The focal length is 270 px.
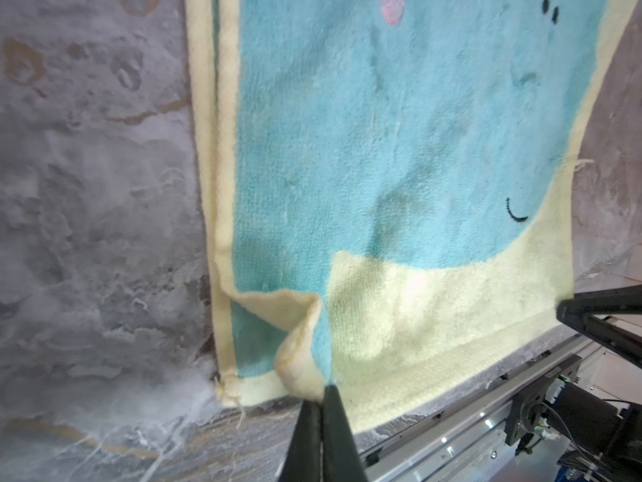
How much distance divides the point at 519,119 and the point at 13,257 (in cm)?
23.1

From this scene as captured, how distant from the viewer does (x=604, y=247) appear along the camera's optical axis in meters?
0.358

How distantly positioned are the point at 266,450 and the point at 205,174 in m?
0.128

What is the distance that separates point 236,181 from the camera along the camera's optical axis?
3.70 inches

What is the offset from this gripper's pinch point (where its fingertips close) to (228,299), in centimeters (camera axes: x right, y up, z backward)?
(-3.5, 3.2, -1.1)

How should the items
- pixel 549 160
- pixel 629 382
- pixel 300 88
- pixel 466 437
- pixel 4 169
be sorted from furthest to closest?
pixel 629 382, pixel 466 437, pixel 549 160, pixel 300 88, pixel 4 169

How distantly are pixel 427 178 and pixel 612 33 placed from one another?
223 millimetres

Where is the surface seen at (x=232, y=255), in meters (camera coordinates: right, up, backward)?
(-0.033, -0.005, -0.100)

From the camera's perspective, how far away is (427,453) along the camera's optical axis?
0.236m

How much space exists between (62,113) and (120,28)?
1.02 inches

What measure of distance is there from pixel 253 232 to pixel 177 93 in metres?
0.046

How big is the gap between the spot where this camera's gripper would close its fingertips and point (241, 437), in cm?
5.9

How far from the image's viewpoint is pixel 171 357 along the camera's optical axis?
99 millimetres

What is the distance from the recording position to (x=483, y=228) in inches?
6.54

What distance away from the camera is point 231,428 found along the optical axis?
0.120 metres

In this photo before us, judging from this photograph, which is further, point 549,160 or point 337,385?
point 549,160

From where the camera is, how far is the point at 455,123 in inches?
5.20

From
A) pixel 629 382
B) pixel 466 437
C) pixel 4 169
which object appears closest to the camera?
pixel 4 169

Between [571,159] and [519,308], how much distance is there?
0.122 meters

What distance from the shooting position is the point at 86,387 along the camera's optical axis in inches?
3.45

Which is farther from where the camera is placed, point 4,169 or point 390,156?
point 390,156

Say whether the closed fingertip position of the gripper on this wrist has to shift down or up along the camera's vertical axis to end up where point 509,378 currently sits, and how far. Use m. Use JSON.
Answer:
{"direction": "down", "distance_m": 0.093}

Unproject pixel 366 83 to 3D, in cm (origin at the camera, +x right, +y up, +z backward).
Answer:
(1.8, 5.7, -10.5)

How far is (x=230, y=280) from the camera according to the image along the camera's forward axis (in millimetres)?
101

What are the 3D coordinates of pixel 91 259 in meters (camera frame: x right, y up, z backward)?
(-0.069, -0.005, -0.081)

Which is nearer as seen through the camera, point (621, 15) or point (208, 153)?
point (208, 153)

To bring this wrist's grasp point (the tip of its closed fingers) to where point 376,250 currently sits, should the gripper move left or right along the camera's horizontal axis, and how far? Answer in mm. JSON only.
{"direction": "right", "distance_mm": 26}
